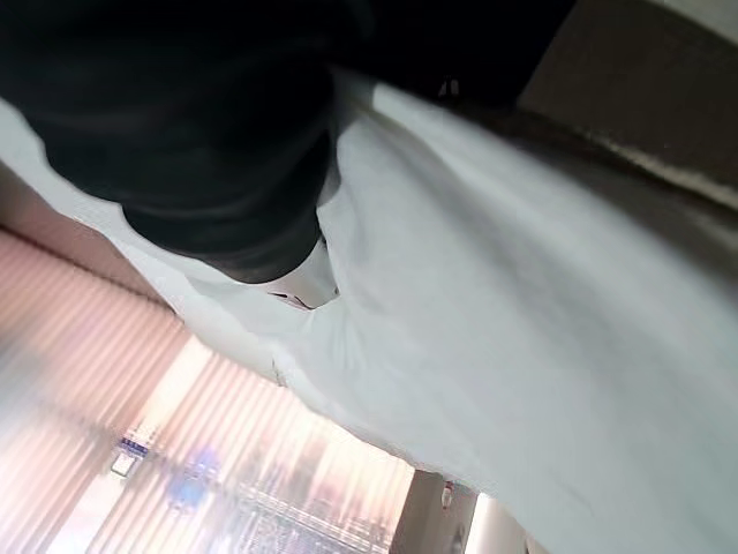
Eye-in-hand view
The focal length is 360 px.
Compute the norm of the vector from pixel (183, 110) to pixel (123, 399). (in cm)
About 177.4 cm
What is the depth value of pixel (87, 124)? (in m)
About 0.095 m
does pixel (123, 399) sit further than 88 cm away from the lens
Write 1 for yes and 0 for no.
1
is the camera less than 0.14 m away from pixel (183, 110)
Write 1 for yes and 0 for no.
1
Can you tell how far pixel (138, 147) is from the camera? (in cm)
About 9.5 cm
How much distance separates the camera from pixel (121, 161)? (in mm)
About 101 mm
